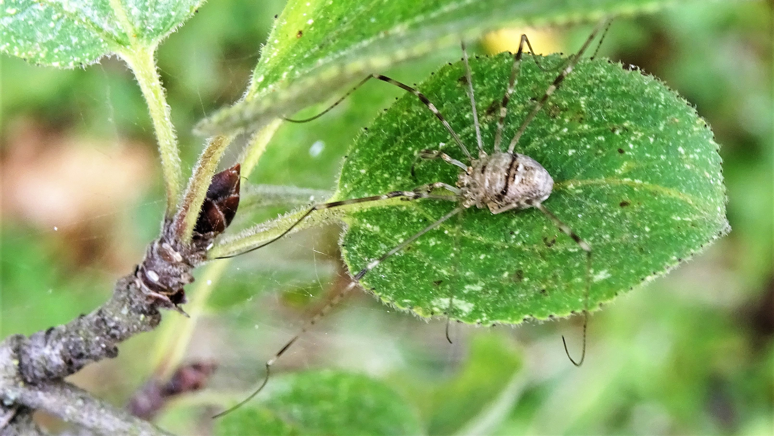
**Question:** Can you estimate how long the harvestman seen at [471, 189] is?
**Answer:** 41 millimetres

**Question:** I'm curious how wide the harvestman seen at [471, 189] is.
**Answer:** 26 millimetres

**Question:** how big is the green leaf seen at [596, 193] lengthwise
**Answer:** 22 millimetres

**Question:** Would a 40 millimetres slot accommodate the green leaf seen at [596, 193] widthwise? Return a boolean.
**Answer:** True

